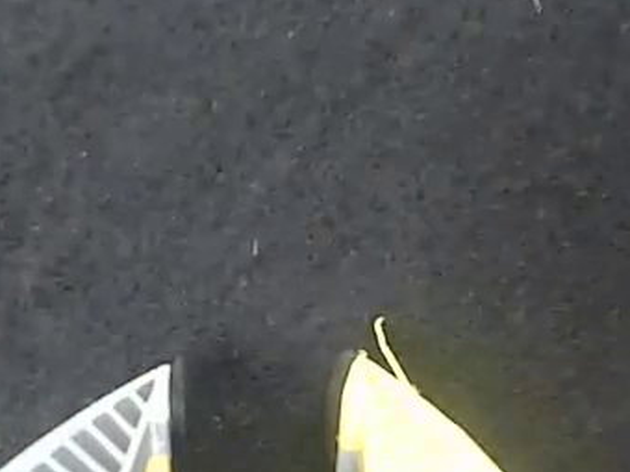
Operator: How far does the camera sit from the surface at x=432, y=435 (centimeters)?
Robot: 10.9 cm.
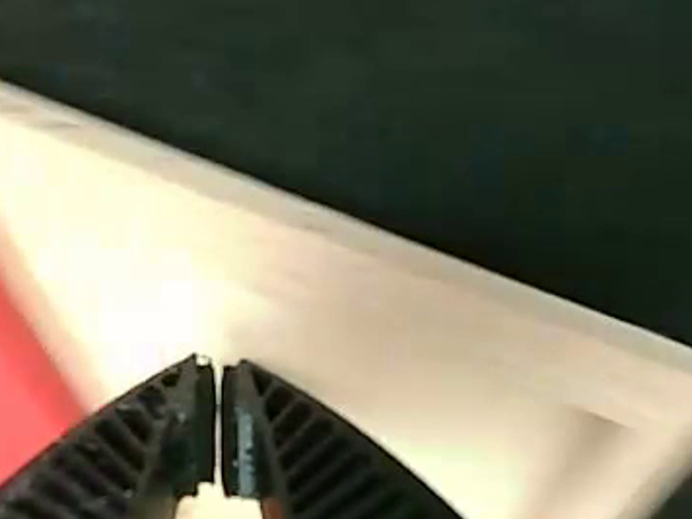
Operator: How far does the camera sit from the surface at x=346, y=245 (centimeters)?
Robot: 11.9 cm.
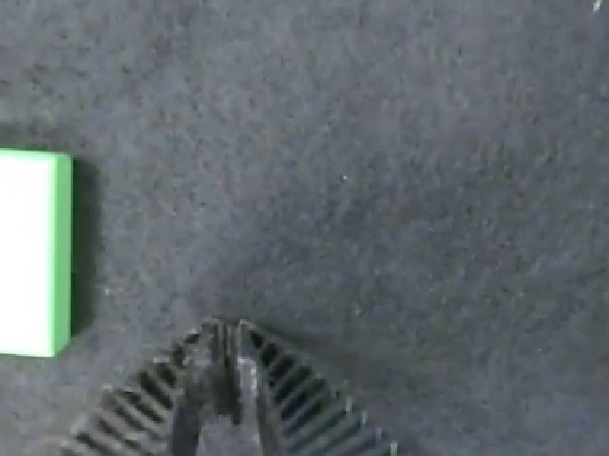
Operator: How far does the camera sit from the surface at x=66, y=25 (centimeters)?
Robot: 11.6 cm.
